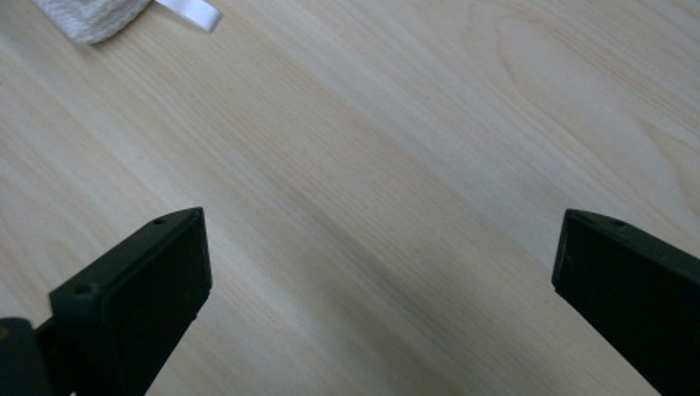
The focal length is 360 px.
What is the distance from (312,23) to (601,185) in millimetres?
135

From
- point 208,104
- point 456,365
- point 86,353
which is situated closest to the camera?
point 86,353

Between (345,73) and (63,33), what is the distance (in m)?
0.131

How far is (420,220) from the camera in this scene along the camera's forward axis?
0.140 metres

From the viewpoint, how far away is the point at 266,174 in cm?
14.6

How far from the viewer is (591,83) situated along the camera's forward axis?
144 millimetres

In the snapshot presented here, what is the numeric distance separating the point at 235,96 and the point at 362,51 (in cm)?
5.7

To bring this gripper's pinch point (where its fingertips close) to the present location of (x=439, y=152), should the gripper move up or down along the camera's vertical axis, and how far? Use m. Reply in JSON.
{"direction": "up", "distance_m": 0.025}

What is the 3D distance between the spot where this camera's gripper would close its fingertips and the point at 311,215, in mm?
39

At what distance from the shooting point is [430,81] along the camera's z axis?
14.8cm

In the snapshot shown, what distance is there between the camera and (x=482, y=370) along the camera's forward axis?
131 mm

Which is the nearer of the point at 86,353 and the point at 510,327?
the point at 86,353

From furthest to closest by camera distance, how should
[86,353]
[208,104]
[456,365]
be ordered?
[208,104], [456,365], [86,353]

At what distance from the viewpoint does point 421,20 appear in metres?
0.152

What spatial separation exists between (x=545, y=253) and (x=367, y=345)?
0.076 m

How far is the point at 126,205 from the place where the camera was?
0.148 m

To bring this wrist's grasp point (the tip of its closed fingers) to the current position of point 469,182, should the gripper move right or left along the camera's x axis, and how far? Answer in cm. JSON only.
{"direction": "right", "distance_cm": 3.8}

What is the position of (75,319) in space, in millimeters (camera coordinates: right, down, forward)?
(-41, 18, 53)

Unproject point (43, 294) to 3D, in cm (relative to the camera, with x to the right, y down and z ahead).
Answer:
(-12.5, 4.0, 14.5)

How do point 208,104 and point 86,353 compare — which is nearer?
point 86,353

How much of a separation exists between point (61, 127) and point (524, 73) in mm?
198

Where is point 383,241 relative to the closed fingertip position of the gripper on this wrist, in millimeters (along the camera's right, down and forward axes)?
(5, 11, 27)

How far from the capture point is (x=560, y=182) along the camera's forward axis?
139mm

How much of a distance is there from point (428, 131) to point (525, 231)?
5.4 centimetres

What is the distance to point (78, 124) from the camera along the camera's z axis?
15.5 centimetres

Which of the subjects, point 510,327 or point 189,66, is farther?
point 189,66

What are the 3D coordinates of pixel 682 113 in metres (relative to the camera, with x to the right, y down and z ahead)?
(0.131, -0.033, 0.140)
